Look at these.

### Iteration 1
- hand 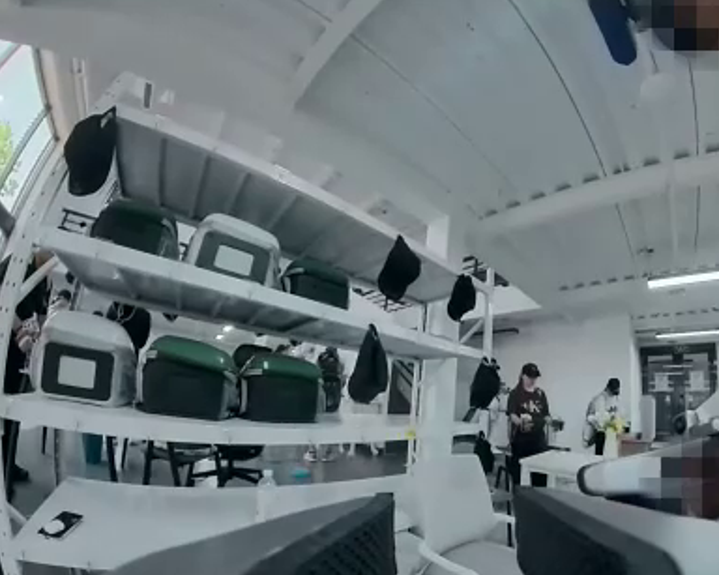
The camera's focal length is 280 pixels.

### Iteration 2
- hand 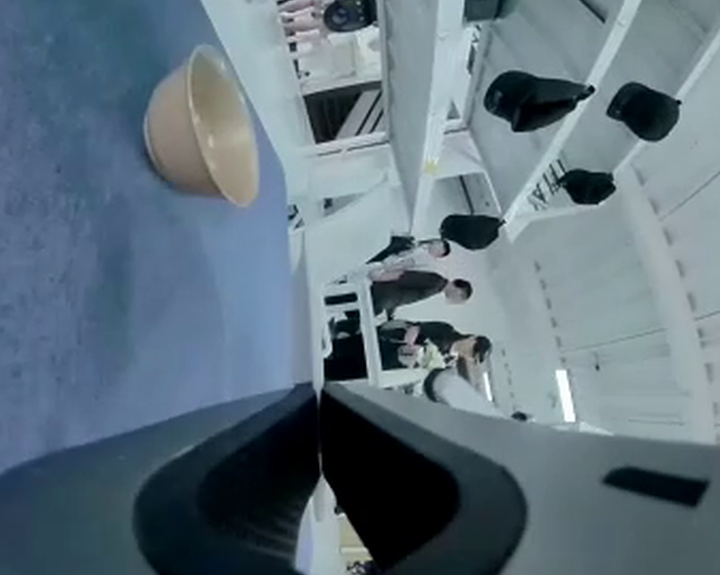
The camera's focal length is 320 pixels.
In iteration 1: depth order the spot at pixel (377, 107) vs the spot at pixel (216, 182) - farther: the spot at pixel (377, 107)

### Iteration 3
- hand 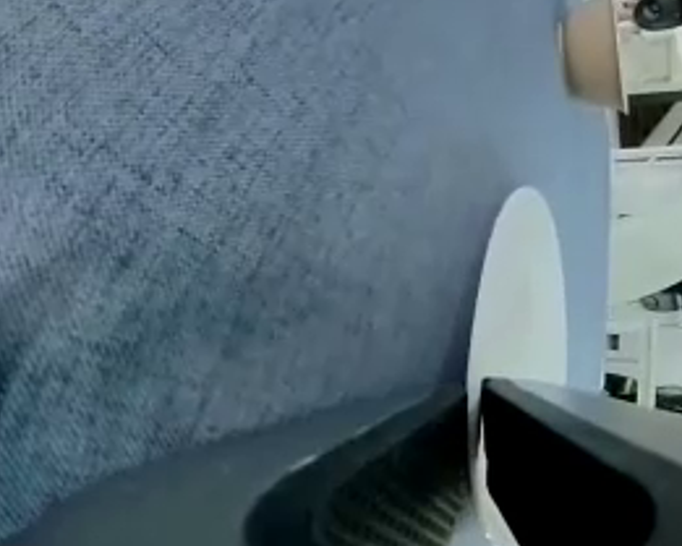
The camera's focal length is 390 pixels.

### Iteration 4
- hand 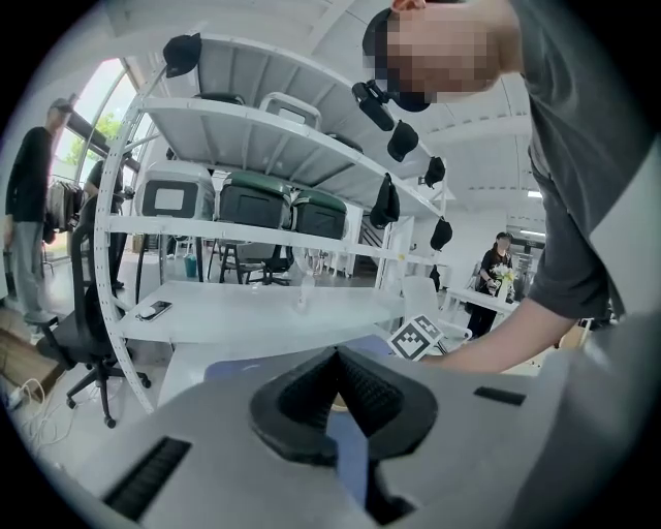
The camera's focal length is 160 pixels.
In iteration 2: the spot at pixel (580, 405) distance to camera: 10.9 feet

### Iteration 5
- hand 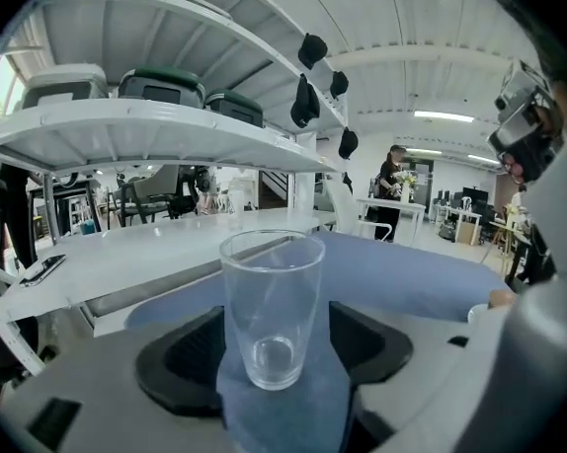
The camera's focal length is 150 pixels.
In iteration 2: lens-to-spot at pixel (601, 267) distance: 9.0 feet
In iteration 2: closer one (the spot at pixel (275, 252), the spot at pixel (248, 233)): the spot at pixel (248, 233)
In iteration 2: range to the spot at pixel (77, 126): 0.3 feet
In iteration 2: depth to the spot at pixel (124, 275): 0.5 feet
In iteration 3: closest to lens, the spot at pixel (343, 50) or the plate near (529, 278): the spot at pixel (343, 50)
